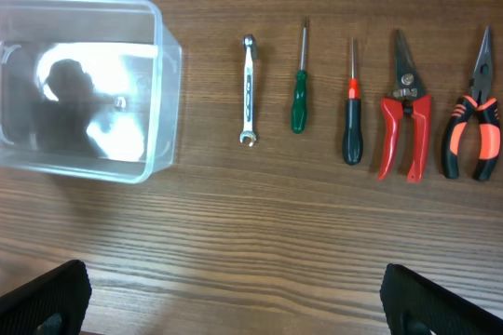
(1) To reach the container at [61, 83] from the image centre, should the gripper move towards or away from the image's right edge?
(A) away from
(B) towards
Solution: (A) away from
(2) To drag the container at [61, 83] toward the middle of the image, which side of it do you hold, right or left?
(A) right
(B) left
Solution: (A) right
